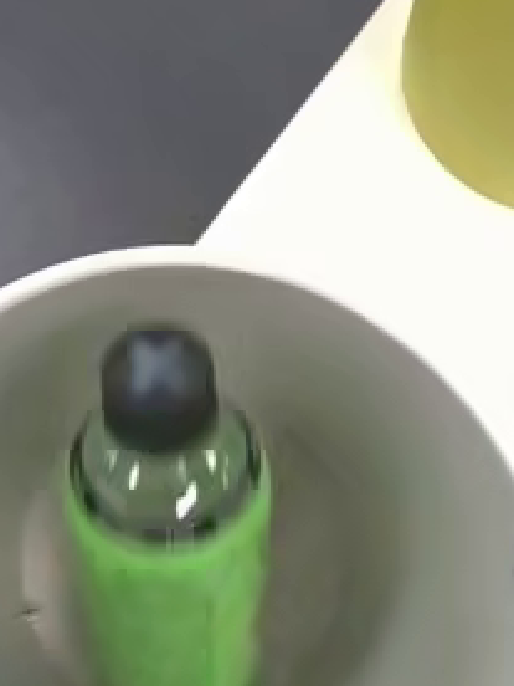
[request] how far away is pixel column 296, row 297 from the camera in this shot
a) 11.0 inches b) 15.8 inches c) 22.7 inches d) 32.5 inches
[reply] a)
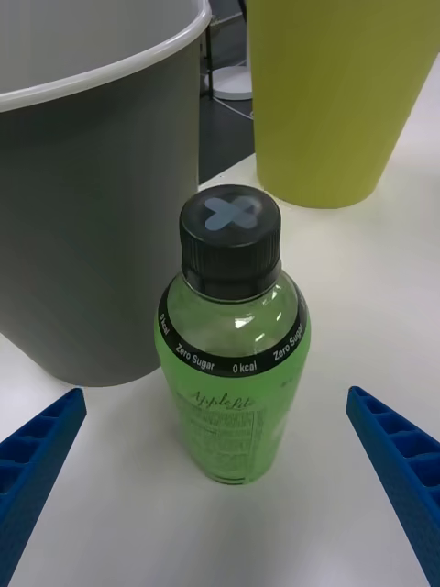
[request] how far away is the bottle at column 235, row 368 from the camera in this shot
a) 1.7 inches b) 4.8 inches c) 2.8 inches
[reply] b)
